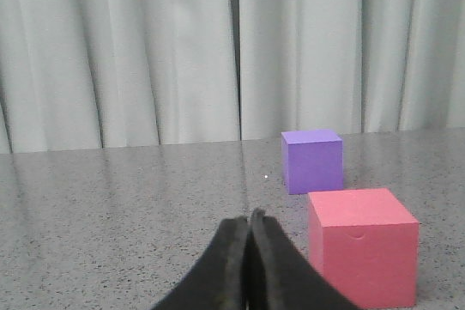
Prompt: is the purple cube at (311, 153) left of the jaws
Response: no

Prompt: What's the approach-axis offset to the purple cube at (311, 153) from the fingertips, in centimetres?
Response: roughly 33.5cm

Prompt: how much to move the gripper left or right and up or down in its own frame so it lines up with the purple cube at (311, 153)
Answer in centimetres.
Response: 7.5cm to the right; 9.5cm down

